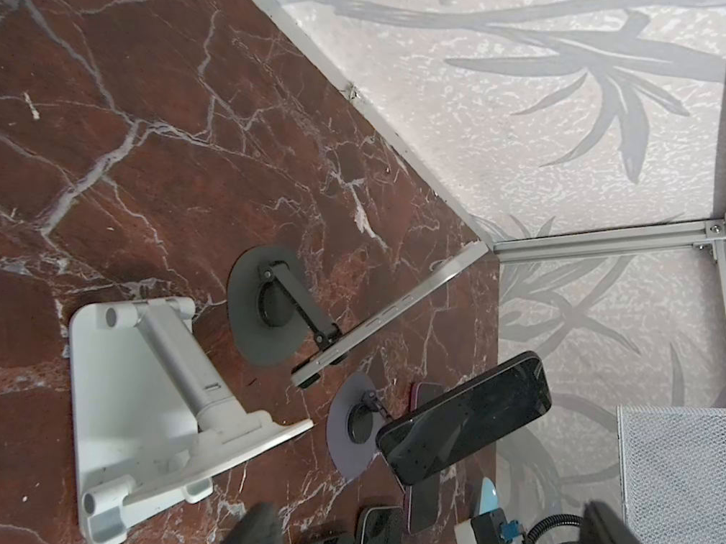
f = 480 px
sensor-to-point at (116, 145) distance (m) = 0.288
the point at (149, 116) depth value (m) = 0.305
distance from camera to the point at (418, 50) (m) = 0.468
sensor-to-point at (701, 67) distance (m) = 0.427
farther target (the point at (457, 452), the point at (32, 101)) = point at (457, 452)
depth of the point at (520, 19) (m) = 0.413
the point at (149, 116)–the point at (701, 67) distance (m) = 0.485
